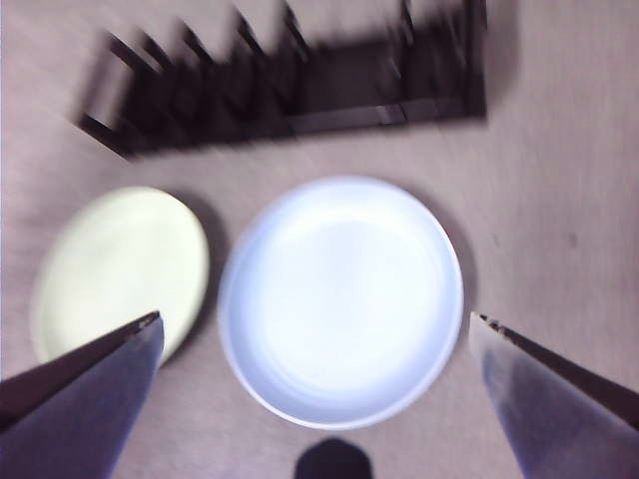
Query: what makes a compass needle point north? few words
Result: Earth's magnetic field
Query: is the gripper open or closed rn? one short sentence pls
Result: The gripper is open.
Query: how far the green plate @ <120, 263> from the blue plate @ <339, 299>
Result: 9.8 in
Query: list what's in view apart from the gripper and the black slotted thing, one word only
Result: plates
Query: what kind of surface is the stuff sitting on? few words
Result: a flat greyish-brown surface
